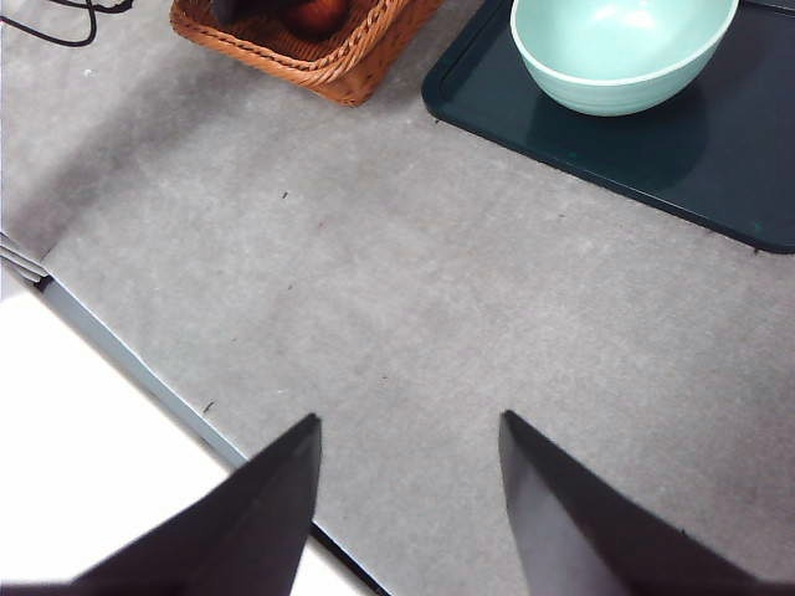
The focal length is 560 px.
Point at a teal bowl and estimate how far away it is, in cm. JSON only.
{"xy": [603, 56], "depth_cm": 36.7}
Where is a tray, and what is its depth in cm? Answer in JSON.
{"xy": [708, 158], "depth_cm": 32.3}
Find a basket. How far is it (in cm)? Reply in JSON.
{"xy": [343, 67], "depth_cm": 35.9}
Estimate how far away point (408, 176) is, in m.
0.383
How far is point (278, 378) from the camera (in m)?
0.349
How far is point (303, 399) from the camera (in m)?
0.338
